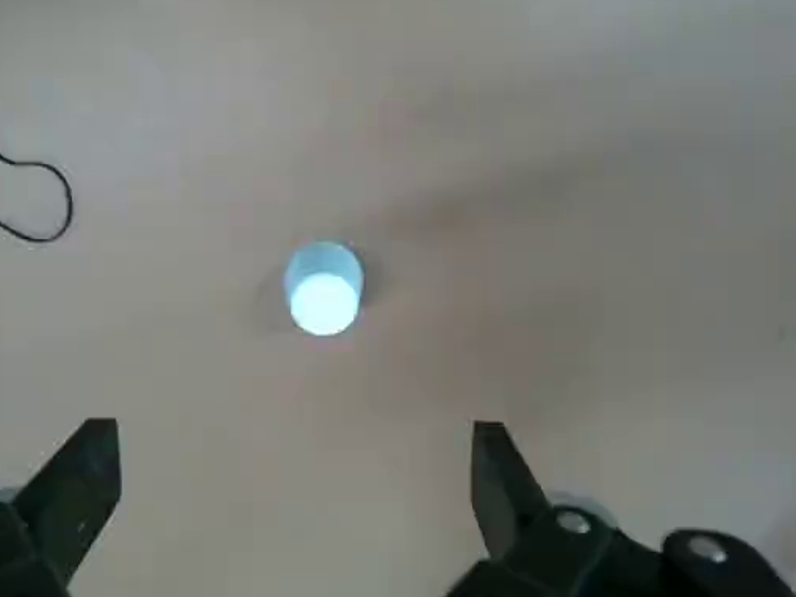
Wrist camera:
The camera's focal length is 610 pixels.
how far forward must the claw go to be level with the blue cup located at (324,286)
~0.360 meters
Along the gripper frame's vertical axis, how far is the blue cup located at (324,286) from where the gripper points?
down by 0.039 meters
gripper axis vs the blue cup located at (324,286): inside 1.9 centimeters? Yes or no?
no
